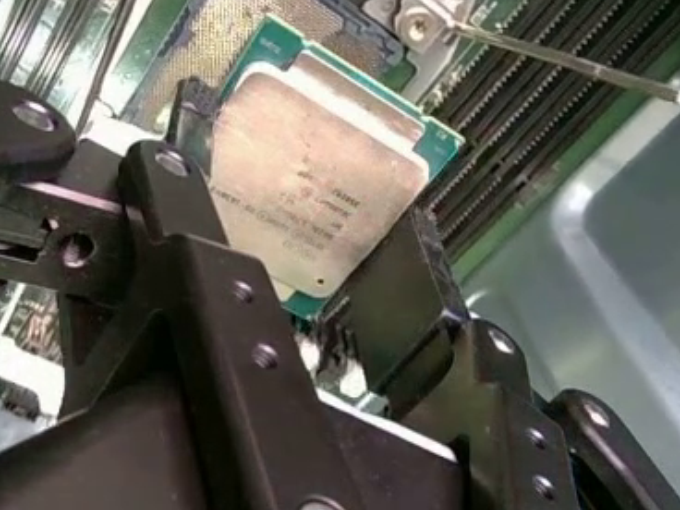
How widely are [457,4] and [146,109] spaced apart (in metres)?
0.082

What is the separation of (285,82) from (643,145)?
12.2 cm

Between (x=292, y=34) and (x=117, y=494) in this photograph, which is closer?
(x=117, y=494)

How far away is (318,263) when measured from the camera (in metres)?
0.162

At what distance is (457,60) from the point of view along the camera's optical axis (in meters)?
0.199

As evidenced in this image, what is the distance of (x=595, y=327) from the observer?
0.634 feet

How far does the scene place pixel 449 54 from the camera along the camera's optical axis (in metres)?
0.197

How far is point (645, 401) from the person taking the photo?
0.171 m

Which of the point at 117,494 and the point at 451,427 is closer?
the point at 117,494

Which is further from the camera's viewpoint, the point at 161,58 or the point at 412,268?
the point at 161,58

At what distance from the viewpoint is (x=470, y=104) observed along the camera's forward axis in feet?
0.672

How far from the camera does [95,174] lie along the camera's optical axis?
4.40 inches

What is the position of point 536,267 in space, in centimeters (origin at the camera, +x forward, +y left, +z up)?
(22.1, -5.6, -0.4)

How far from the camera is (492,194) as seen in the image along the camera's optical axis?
0.222 m

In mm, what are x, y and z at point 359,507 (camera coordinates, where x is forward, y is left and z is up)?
(70, -2, -24)

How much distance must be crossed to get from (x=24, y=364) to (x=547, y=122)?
6.05 inches

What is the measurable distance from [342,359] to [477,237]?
56 millimetres

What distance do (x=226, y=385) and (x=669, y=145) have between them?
0.567ft

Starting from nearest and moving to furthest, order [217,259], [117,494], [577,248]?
[117,494]
[217,259]
[577,248]

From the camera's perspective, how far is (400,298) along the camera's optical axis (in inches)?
5.79

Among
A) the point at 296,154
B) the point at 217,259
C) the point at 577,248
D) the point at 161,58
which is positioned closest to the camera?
the point at 217,259

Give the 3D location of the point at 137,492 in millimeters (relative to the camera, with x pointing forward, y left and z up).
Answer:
(65, 19, -22)

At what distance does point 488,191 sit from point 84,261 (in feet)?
0.462
